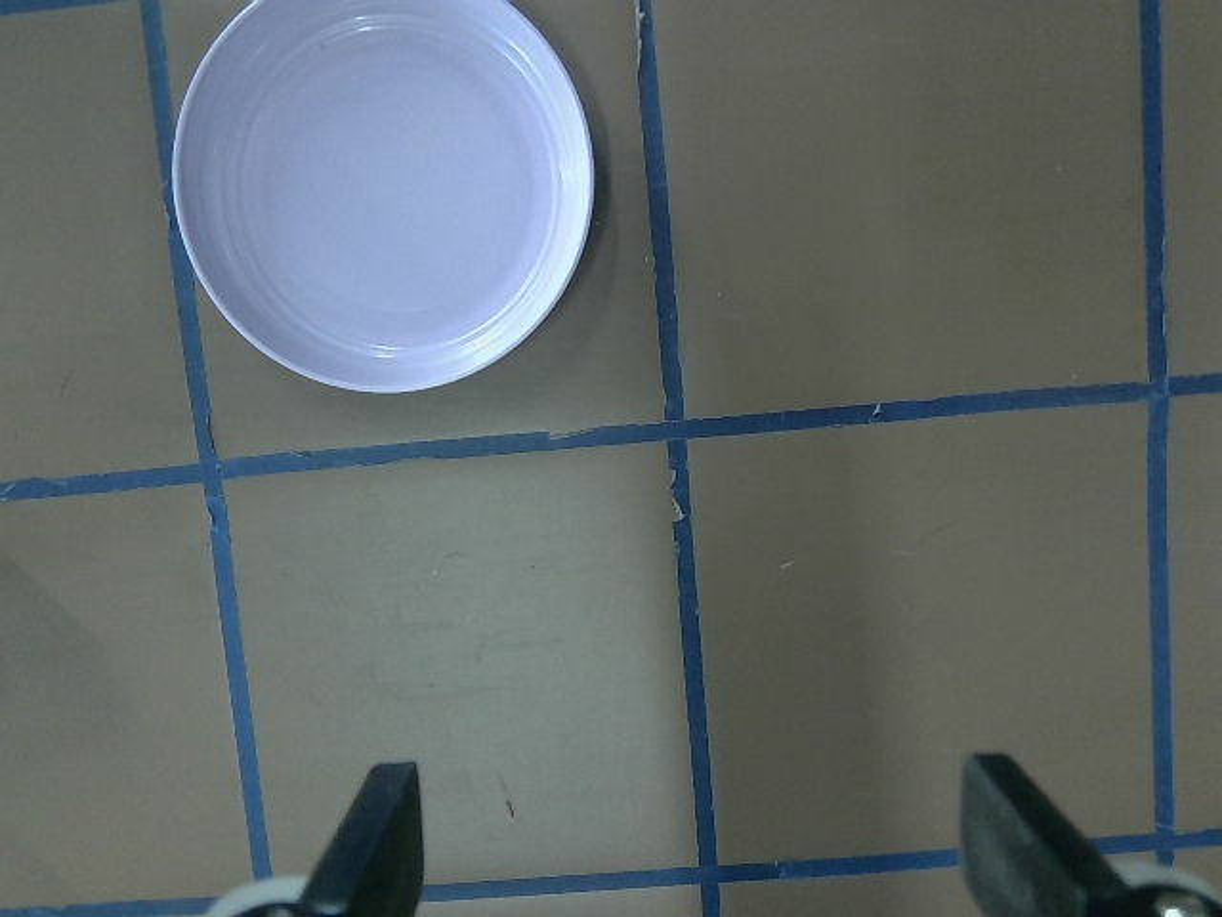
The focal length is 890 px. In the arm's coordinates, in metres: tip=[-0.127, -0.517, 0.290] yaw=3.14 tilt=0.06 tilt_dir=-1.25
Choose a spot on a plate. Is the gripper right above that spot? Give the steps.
Plate: pixel (384, 163)
Where the gripper would land: (657, 542)
Gap right in the image ≈ -0.132 m
Gap up in the image ≈ 0.194 m
Image right, in the arm's axes = (cos(yaw), sin(yaw)) = (cos(3.14), sin(3.14)) = (-1.000, 0.002)
Image up, in the arm's axes = (-sin(yaw), cos(yaw)) = (-0.002, -1.000)
Move = gap right × image right + gap up × image up = -0.132 × (-1.000, 0.002) + 0.194 × (-0.002, -1.000) = (0.132, -0.194) m
New position = tip + move = (-0.127, -0.517) + (0.132, -0.194) = (0.005, -0.711) m
Length of the move = √(0.132² + (-0.194)²) = 0.235 m
Lined up (within 0.02 m)? 0.235 ≥ 0.02, so no
